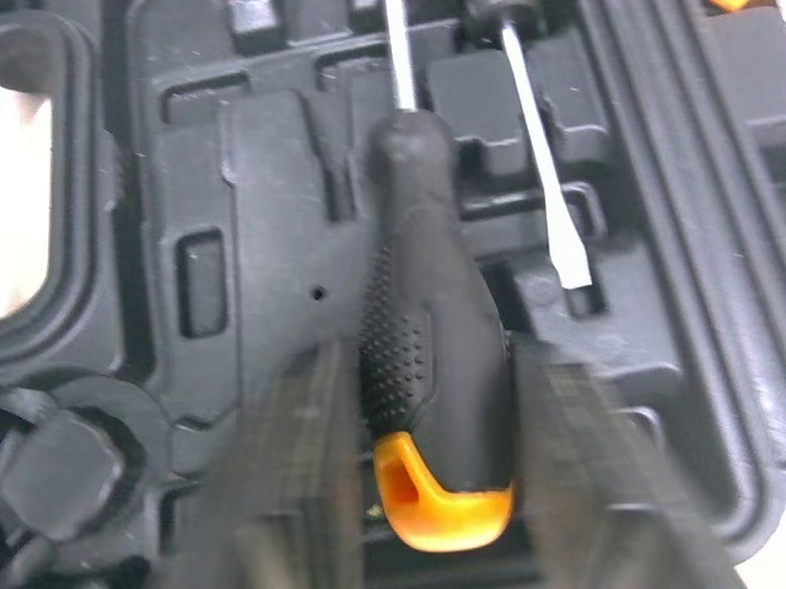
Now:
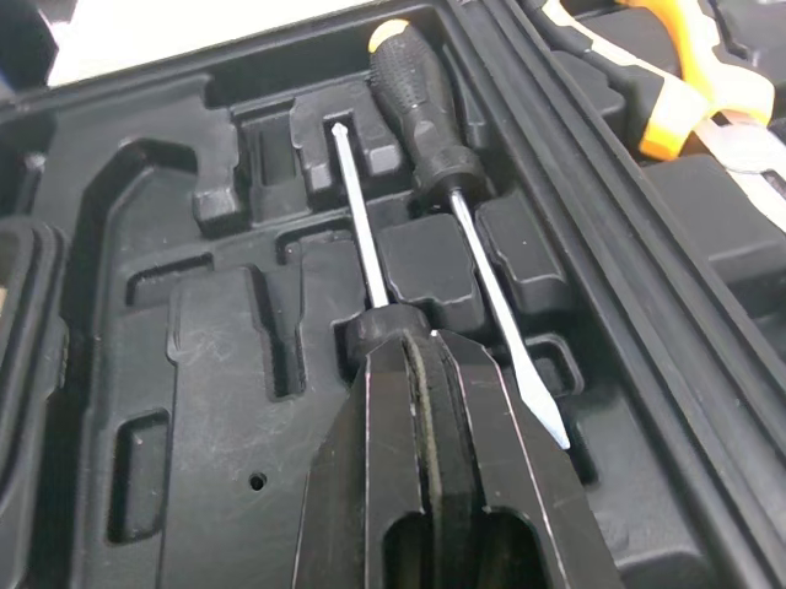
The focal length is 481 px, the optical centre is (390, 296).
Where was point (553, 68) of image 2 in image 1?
out of view
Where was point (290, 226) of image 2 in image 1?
[328, 48]
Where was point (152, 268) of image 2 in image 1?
[185, 83]
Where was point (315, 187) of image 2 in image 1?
[357, 4]
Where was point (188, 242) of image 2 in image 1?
[221, 57]
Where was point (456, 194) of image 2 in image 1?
[508, 28]
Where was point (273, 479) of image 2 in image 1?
[332, 292]
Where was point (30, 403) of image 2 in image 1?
[95, 214]
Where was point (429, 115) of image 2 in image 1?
out of view
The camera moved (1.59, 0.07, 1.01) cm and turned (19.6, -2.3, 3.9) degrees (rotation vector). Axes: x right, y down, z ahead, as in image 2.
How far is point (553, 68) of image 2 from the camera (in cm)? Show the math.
Match in image 1: out of view, so can't triangulate
Depth ≈ 13.9 cm
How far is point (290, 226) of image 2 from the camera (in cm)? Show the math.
Match in image 1: (328, 48)
Lens distortion: small
Corrected for the turn = (328, 48) rotated by (-19.6, 2.3, -3.9) degrees = (343, 235)
Parallax in x = 343 - 290 = 53 px
Pixels from centre = 343 - 390 = -47 px
Depth = (focal length × move right - pixels from centre × move ahead) / parallax = (481 × 1.59 - (-47) × 1.01) / 53 = (764.79 - (-47.47)) / 53 = 812.26 / 53 = 15.3 cm
